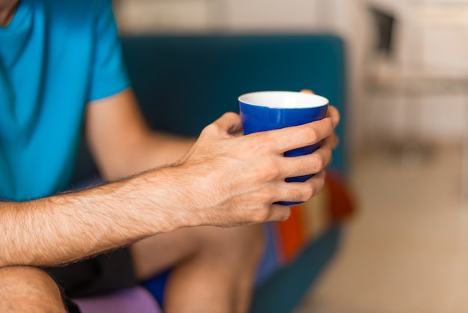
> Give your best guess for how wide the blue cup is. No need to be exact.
9cm
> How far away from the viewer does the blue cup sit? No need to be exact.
80cm
